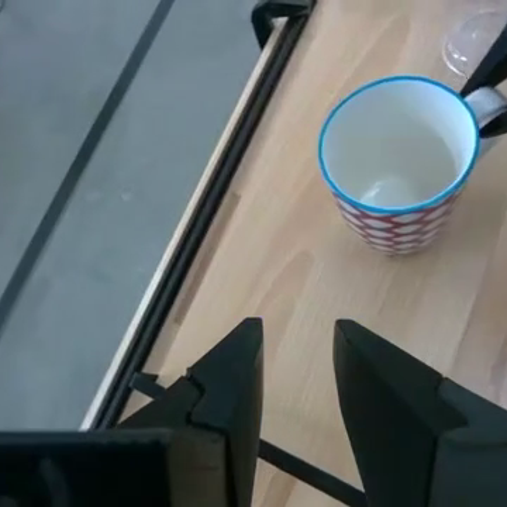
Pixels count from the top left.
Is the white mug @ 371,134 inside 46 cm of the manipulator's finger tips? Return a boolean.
true
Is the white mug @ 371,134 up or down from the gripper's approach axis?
up
